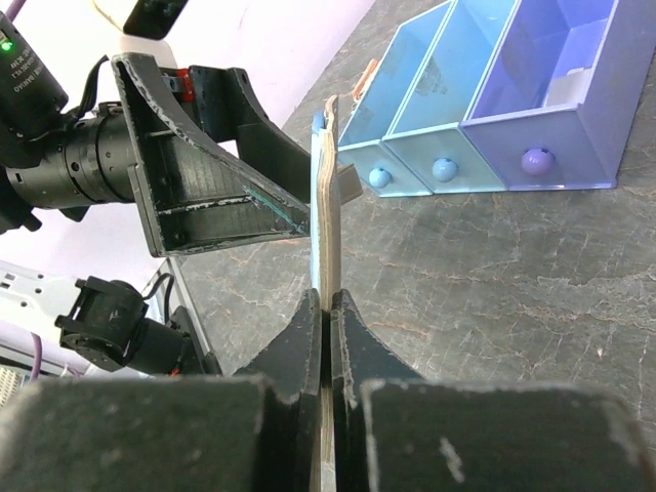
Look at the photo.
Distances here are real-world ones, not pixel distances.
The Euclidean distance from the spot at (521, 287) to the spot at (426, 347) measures 3.0 inches.
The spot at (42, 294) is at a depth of 18.3 inches.
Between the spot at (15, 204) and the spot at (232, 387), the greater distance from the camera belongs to the spot at (15, 204).
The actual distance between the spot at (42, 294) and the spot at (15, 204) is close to 7.9 inches.
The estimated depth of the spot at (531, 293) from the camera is 11.0 inches.
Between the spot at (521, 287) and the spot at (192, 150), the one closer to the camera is the spot at (192, 150).
